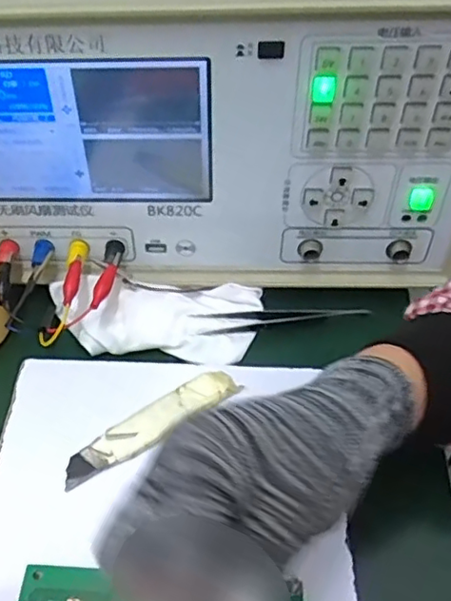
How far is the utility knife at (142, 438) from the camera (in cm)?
35.2
